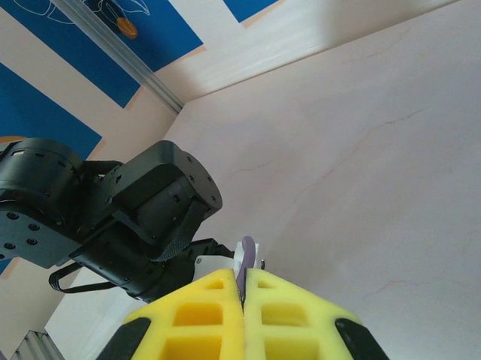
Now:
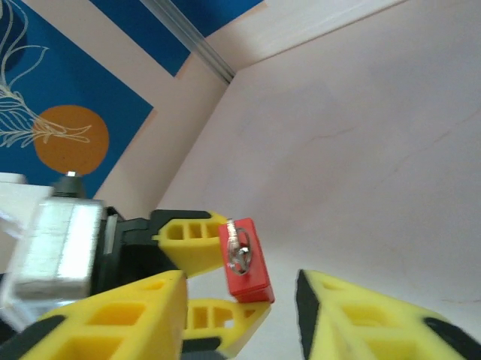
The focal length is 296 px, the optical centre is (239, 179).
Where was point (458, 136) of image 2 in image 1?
[343, 172]
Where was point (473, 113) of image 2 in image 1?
[354, 154]
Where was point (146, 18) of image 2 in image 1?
[96, 54]
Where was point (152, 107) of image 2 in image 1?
[100, 137]
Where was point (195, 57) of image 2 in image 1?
[144, 90]
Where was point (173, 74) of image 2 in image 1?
[123, 106]
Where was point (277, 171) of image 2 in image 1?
hidden
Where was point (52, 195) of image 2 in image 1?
moved
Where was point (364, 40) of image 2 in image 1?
[287, 83]
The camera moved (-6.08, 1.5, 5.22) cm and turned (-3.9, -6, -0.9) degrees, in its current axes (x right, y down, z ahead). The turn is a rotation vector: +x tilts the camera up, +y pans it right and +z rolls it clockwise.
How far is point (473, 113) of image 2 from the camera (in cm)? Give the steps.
In image 1: (354, 154)
Lens distortion: small
Corrected for the turn = (354, 154) rotated by (3.9, 6, 0.9) degrees = (393, 134)
Disparity in x = 393 - 473 = -80 px
Pixels from centre = 393 - 239 = 154 px
Depth = (focal length · move right - pixels from centre · move ahead) / disparity = (296 · (-6.08) - 154 · 5.22) / (-80) = (-1799.68 - 803.88) / (-80) = -2603.56 / (-80) = 32.5 cm
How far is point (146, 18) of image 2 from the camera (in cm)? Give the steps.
In image 1: (96, 54)
Lens distortion: small
Corrected for the turn = (96, 54) rotated by (3.9, 6, 0.9) degrees = (131, 34)
Disparity in y = 34 - 18 = 16 px
Pixels from centre = 34 - 179 = -145 px
Depth = (focal length · move down - pixels from centre · move ahead) / disparity = (296 · 1.5 - (-145) · 5.22) / 16 = (444 - (-756.9)) / 16 = 1200.9 / 16 = 75.1 cm
